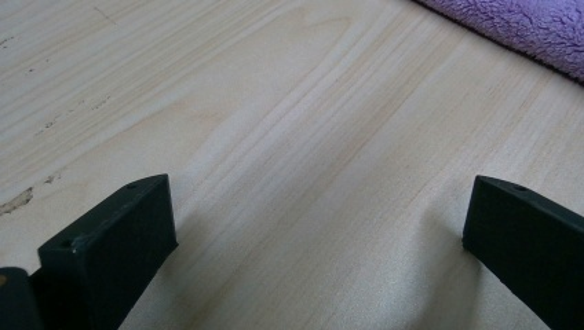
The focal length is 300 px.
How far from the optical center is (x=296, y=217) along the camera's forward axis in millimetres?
101

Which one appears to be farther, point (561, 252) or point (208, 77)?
point (208, 77)

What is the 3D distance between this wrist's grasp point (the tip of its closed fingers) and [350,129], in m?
0.025

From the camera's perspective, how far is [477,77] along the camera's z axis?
0.424 ft

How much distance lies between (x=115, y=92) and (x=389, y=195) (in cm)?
11.8

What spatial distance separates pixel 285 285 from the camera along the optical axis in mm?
92

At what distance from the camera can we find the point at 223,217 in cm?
10.1

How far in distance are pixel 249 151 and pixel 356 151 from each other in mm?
40

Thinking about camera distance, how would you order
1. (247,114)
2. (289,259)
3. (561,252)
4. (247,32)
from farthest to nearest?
(247,32) > (247,114) > (289,259) > (561,252)

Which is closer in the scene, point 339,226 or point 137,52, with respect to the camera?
point 339,226

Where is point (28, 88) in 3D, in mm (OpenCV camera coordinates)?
(-112, -33, 126)

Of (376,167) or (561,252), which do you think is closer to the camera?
(561,252)

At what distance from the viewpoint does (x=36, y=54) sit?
0.135 m

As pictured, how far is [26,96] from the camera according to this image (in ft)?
0.408

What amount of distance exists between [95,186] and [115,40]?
0.247 ft

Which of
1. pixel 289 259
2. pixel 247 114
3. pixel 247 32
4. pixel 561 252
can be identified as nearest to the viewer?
pixel 561 252

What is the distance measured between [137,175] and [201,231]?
0.110ft

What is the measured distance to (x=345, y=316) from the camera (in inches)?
3.47

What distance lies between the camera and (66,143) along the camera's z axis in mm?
114

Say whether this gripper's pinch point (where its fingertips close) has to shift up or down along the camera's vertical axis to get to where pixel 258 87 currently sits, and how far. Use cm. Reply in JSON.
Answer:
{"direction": "up", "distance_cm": 4.1}

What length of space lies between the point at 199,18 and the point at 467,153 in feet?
0.445

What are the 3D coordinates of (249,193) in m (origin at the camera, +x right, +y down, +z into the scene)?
(-0.015, 0.010, 0.105)

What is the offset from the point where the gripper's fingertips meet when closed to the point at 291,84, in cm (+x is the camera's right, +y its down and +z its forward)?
(-1.0, -4.2, 1.4)

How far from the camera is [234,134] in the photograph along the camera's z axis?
0.116 m

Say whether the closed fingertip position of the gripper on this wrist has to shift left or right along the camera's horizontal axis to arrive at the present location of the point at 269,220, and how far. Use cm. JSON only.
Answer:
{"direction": "left", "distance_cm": 1.7}

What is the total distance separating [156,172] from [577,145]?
0.160 m

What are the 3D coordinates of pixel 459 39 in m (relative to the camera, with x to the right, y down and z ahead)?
(0.079, -0.060, 0.140)
